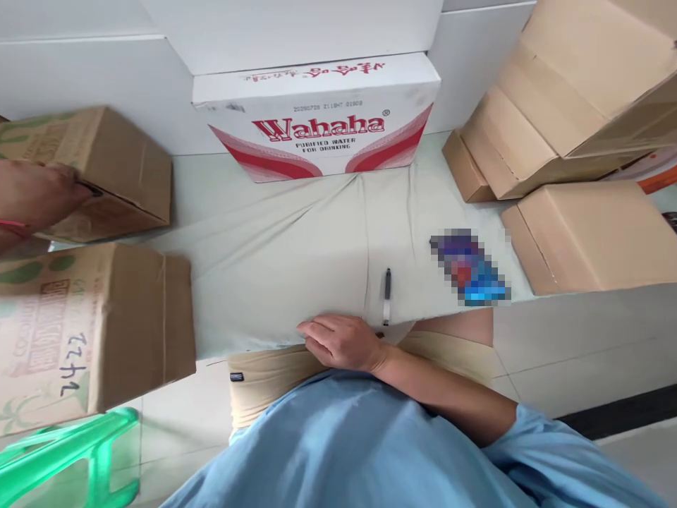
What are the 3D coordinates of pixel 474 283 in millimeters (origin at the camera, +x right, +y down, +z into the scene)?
(245, 70, 378)

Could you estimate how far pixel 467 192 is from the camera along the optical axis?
41.2cm

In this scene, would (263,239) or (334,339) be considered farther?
(263,239)

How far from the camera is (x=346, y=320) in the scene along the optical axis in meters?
0.320

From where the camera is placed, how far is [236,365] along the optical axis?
15.93 inches

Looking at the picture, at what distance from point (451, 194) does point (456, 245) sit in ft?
0.493

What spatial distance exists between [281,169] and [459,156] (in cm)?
35.2

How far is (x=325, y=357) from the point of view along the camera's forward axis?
30.6cm

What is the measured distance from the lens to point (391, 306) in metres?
0.358

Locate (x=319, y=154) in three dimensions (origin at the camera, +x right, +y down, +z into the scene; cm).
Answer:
(-3.3, -23.7, 40.8)

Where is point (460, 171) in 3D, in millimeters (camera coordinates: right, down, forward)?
(243, -217, 421)

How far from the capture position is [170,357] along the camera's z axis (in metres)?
0.312

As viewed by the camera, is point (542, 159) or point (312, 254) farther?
point (312, 254)

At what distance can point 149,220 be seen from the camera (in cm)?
39.4

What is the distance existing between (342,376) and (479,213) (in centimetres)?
45.4

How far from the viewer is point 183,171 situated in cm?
50.7

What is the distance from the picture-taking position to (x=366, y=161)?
17.59 inches

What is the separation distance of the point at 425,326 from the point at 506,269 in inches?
9.18

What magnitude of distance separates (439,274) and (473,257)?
0.233 feet

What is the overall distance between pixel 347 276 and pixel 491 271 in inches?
10.02

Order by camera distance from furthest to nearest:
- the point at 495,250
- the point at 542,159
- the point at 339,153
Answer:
1. the point at 339,153
2. the point at 495,250
3. the point at 542,159

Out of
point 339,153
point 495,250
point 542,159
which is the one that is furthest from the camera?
point 339,153

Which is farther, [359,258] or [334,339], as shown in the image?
[359,258]
